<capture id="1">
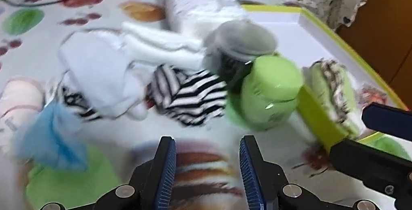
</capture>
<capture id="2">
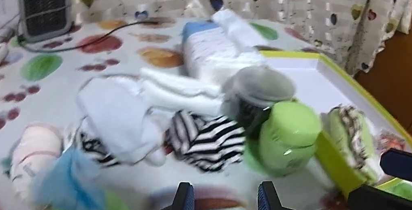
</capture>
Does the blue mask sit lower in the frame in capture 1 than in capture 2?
no

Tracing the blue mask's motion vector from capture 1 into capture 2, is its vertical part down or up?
down

